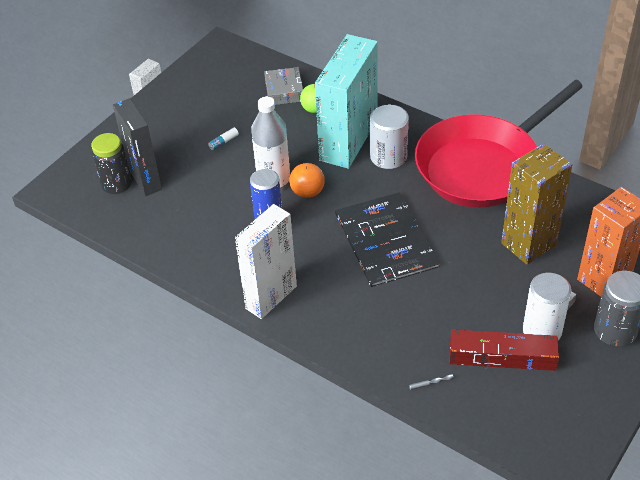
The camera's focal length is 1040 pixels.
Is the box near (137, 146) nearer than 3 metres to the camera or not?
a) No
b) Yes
b

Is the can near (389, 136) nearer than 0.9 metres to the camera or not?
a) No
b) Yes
a

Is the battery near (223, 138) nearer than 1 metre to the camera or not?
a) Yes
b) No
b

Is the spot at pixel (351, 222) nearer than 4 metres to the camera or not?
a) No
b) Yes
b

